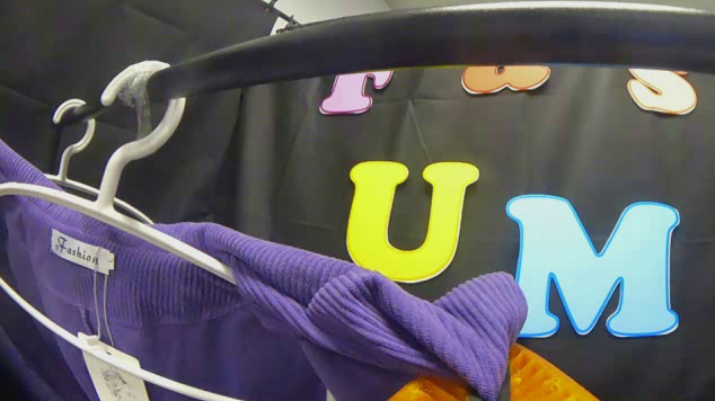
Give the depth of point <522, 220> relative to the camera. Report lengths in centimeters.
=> Depth: 64.2 cm.
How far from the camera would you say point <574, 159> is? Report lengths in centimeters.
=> It's about 62.7 cm away.
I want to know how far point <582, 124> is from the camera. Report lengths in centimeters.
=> About 64.2 cm.
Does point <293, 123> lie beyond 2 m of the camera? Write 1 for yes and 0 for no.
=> 0
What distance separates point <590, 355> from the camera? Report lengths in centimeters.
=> Looks like 48.6 cm.
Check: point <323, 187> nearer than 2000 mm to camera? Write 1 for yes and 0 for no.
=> 1
